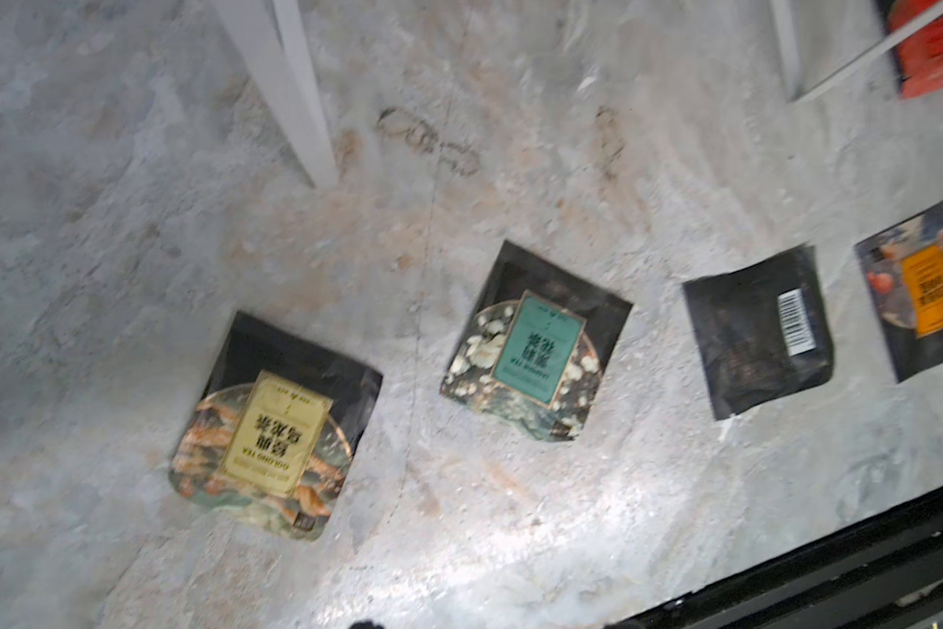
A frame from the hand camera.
I need the width of the yellow tea bag at 273,424. (in millimetres) Answer in a sentence. -> I'd put it at 79 millimetres.
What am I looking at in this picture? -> It's a view of a few dark pouches, some with colourful labels, lying on a marbled grey surface.
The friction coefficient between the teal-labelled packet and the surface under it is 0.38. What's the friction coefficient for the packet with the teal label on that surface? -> 0.38
What's the depth to the yellow tea bag at 273,424? (in millimetres) Tell me briefly. -> Somewhere near 250 millimetres.
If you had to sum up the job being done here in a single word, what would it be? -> Sorting
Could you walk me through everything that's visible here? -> Several dark packets lie spread out on a mottled grey surface with pinkish-brown patches, some with colourful labels and one showing a white barcode. White leg-like pieces reach in from the top, and part of something red shows in the top right corner. A black ridged edge runs along the bottom right, near a bright patch of reflected light.
